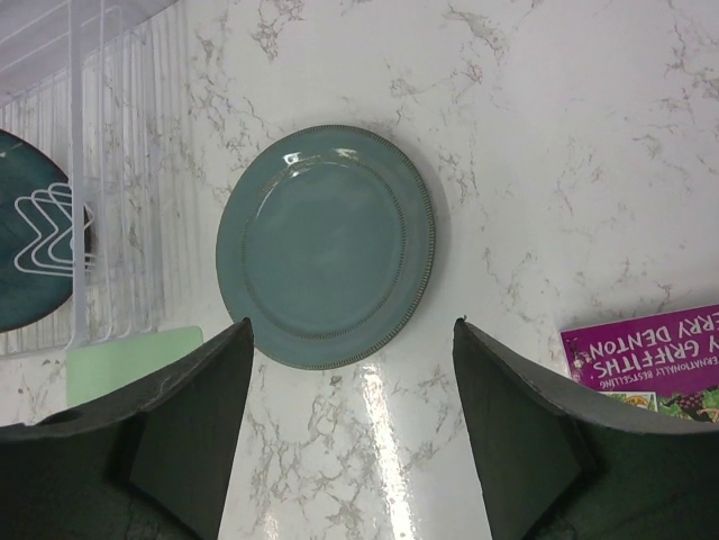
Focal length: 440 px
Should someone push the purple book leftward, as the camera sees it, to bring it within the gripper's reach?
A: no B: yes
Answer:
B: yes
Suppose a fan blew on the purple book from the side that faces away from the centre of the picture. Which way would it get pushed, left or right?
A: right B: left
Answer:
B: left
